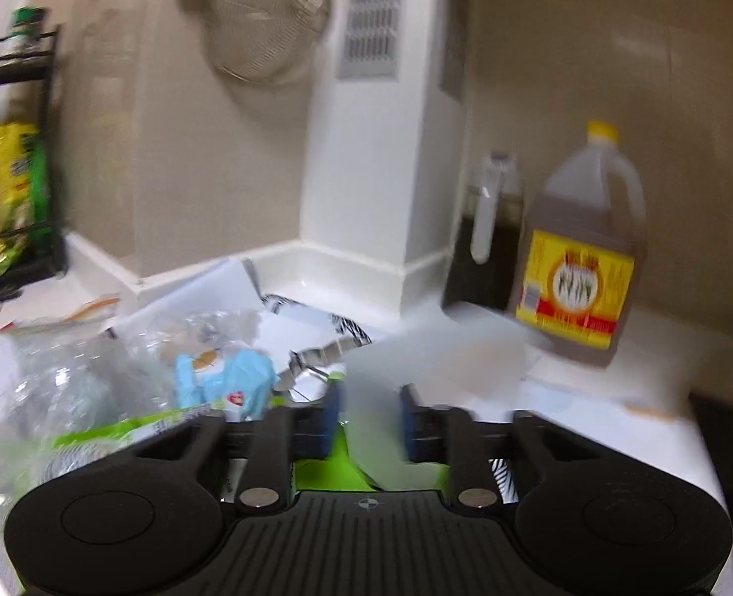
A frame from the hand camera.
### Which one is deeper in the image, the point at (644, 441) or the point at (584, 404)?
The point at (584, 404).

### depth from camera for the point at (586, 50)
13.4 inches.

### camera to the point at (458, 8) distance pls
13.9 inches.

